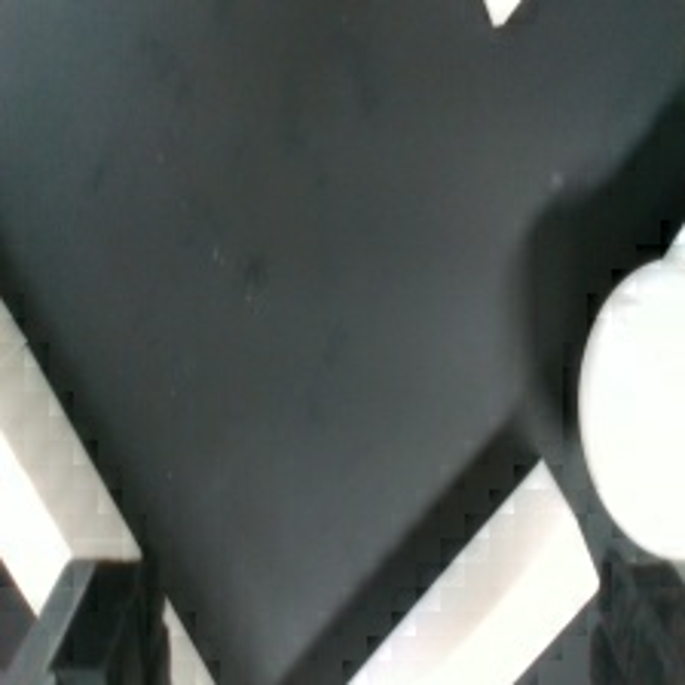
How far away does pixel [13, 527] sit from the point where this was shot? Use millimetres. 173 mm
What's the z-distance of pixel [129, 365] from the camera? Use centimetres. 19.7 cm
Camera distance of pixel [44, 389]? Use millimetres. 193 mm
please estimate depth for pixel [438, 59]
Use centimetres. 18.2 cm
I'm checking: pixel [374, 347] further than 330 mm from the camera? nope
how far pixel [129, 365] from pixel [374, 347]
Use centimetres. 10.0 cm
